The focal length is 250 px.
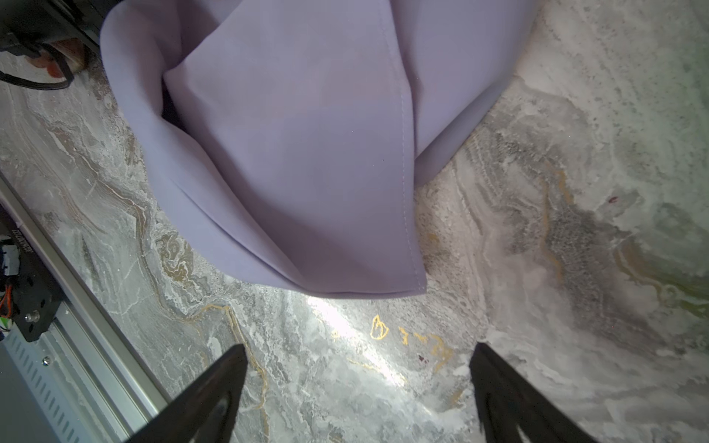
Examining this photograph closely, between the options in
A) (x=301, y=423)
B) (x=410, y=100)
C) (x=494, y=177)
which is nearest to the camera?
(x=410, y=100)

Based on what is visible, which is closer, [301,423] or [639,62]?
[639,62]

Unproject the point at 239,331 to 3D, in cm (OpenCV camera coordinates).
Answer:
(-10.3, 9.6, 22.3)

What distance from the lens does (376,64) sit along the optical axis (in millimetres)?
152

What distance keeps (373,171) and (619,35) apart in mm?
172

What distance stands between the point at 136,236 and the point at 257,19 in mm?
240

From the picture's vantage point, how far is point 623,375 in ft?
0.48

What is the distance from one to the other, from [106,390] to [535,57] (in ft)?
1.59

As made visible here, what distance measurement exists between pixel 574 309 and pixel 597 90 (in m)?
0.13

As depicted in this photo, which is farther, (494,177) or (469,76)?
(494,177)

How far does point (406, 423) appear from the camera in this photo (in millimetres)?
180

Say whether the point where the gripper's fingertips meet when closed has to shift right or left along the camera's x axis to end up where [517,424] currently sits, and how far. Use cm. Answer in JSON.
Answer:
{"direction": "right", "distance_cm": 4.6}

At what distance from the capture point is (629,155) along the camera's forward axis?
0.494 feet

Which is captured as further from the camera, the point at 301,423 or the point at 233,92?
the point at 301,423

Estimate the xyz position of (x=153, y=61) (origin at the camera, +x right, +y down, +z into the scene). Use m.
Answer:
(-0.127, -0.092, 0.157)

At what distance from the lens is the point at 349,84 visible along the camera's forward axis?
5.96 inches

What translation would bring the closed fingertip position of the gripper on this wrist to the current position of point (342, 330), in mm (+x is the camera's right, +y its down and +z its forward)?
(-10, 32, 101)

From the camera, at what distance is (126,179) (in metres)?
0.27

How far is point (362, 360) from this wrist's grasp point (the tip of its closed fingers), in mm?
109

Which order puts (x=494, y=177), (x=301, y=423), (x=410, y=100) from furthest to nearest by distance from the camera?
(x=301, y=423), (x=494, y=177), (x=410, y=100)

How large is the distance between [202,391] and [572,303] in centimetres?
19.9

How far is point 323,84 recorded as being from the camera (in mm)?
153

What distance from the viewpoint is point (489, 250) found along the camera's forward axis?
0.557 feet

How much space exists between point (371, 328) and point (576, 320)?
13.2 cm

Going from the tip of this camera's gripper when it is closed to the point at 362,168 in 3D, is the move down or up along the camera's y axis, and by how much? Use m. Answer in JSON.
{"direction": "up", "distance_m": 0.079}

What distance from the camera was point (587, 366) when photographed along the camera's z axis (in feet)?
0.50

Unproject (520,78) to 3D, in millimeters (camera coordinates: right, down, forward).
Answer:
(113, -87, 168)
